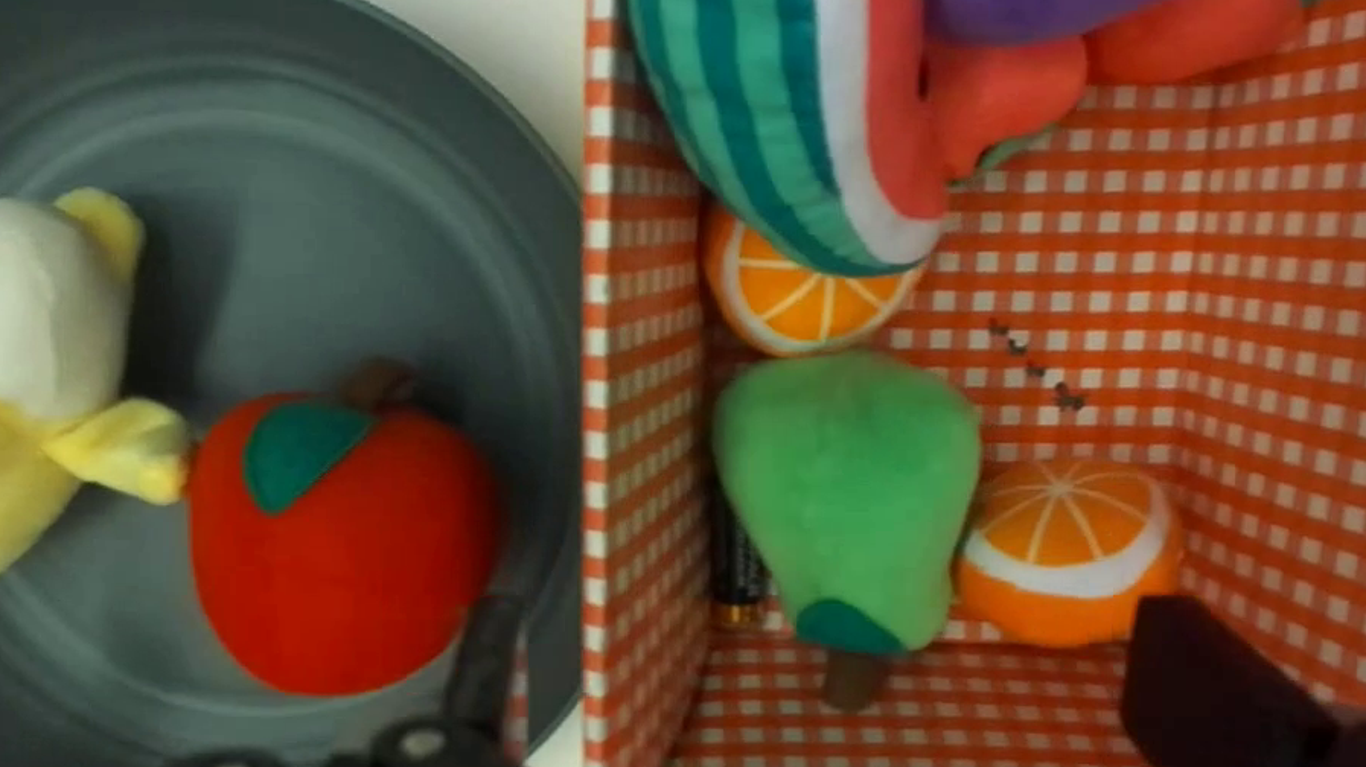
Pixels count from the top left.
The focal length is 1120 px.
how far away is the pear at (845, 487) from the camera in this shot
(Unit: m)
0.267 m

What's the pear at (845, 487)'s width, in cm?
6.2 cm

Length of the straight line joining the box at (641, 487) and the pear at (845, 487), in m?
0.050 m

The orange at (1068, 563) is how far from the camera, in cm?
27.6 cm

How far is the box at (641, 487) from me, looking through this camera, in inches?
10.1 in

